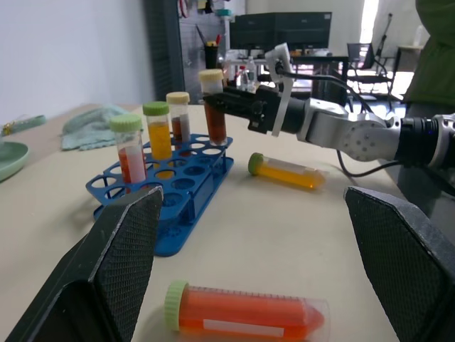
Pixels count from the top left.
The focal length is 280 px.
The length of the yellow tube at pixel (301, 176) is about 11 cm.
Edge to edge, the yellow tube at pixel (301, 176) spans 3 cm.
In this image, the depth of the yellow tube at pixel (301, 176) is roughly 39 cm.
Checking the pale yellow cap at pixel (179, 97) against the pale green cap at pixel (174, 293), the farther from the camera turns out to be the pale yellow cap.
